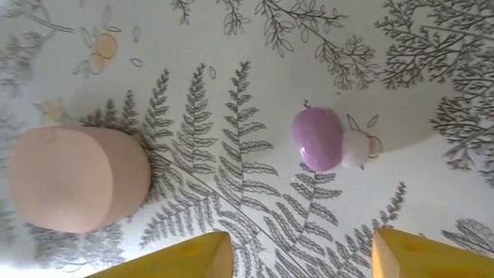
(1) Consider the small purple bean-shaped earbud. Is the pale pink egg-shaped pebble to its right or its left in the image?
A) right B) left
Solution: B
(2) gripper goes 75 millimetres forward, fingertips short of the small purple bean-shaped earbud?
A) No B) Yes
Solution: A
